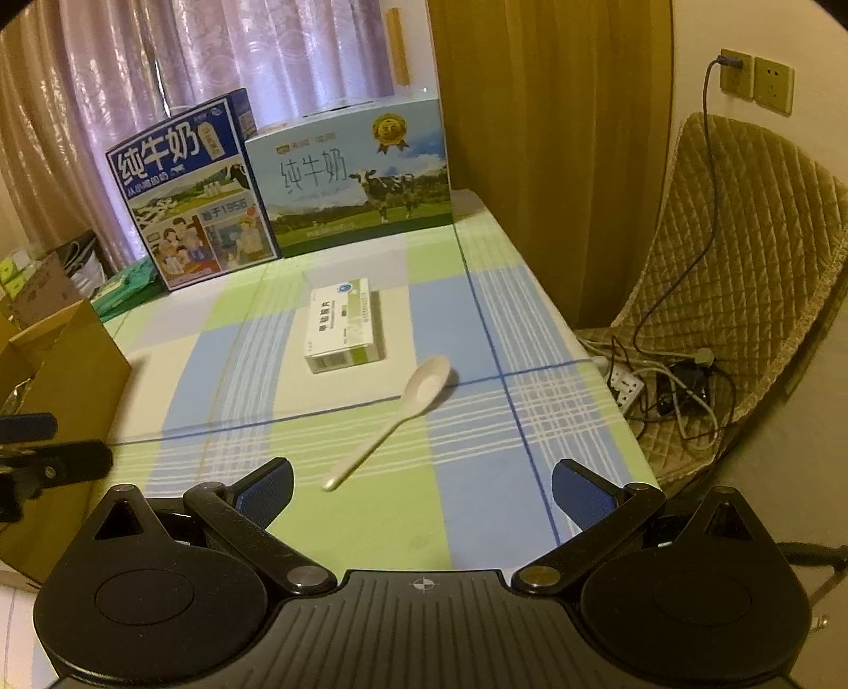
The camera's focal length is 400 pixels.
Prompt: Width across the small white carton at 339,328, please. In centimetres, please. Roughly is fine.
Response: 7cm

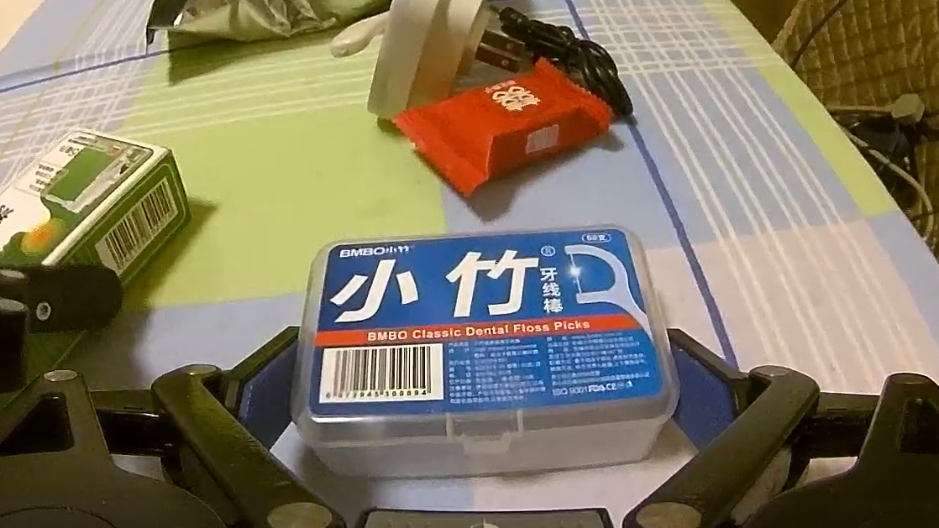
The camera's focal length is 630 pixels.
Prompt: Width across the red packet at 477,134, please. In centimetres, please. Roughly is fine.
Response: 3cm

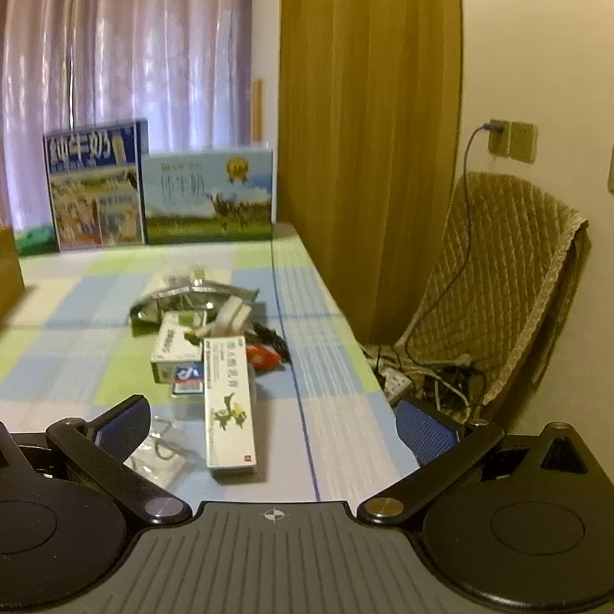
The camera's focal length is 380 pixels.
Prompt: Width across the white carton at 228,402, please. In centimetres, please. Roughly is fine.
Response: 4cm

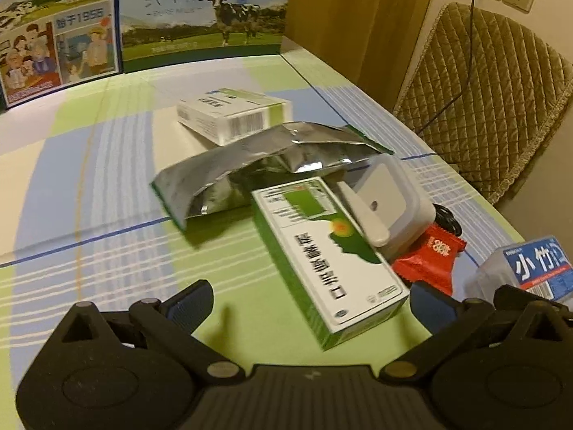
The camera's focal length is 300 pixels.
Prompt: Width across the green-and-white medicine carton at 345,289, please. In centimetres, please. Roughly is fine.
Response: 6cm

